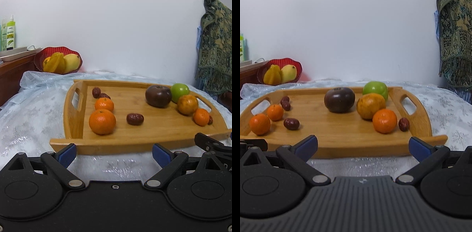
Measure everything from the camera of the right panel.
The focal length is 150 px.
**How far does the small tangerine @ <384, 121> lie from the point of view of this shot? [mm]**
223 mm

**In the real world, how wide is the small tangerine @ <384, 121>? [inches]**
1.5 in

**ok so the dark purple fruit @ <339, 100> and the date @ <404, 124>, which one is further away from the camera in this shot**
the dark purple fruit

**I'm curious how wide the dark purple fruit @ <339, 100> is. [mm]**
65 mm

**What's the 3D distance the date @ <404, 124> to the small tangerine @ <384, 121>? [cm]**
3.5 cm

